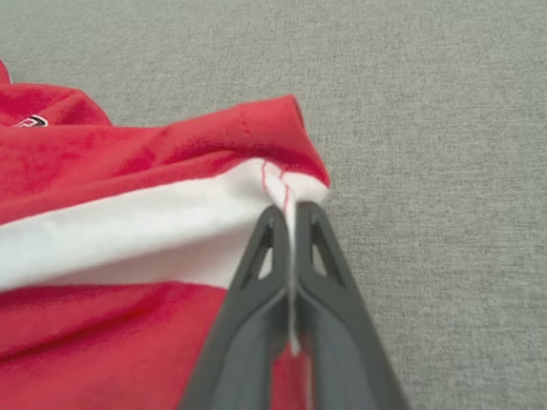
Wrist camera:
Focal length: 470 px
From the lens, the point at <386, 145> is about 200 mm away.
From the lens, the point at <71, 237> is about 124 mm away.
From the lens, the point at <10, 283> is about 130 mm away.
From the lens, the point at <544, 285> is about 152 mm away.
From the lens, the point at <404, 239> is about 171 mm away.
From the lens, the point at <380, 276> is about 164 mm away.
